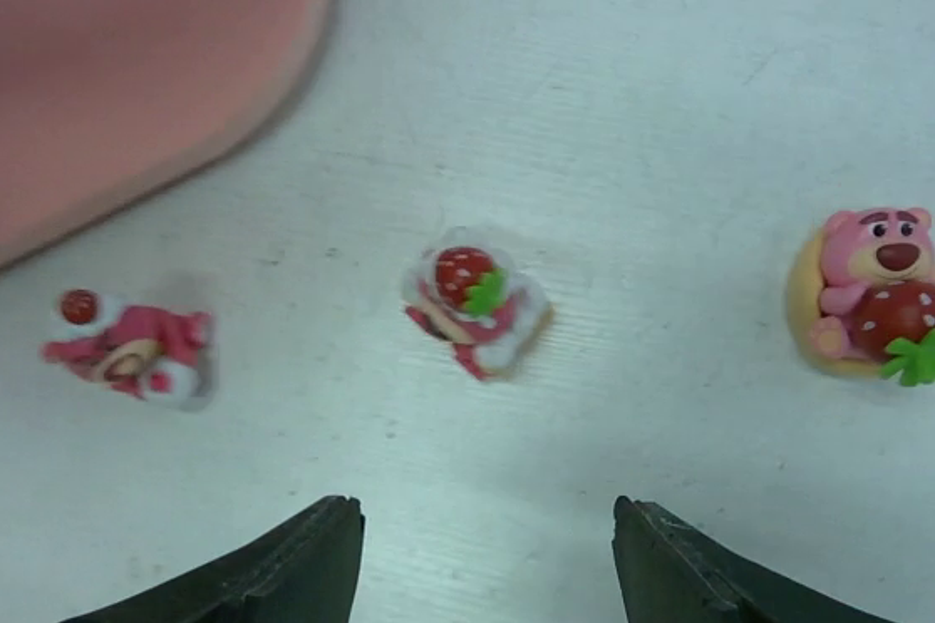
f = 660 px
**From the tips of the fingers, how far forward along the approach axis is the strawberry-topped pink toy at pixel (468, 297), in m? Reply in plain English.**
In the pointing direction, the distance still to close between the jaws and the strawberry-topped pink toy at pixel (468, 297) is 0.075 metres.

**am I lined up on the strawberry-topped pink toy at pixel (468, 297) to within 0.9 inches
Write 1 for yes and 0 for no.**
1

